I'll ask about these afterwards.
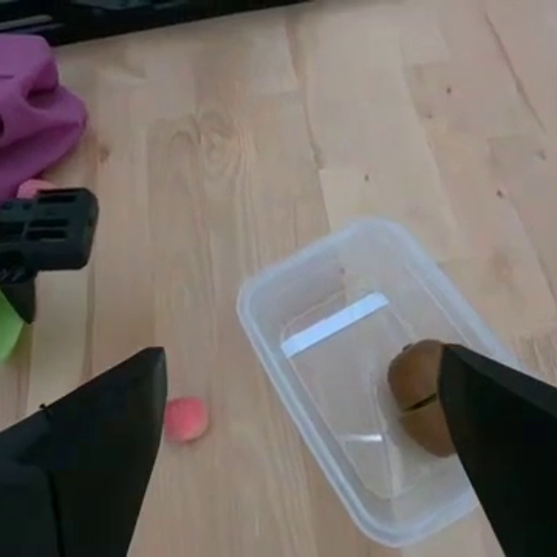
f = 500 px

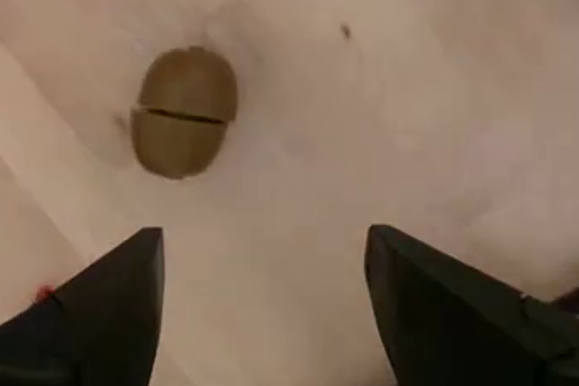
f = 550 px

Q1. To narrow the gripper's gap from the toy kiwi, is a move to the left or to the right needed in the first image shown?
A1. right

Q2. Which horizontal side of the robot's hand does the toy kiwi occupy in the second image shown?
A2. left

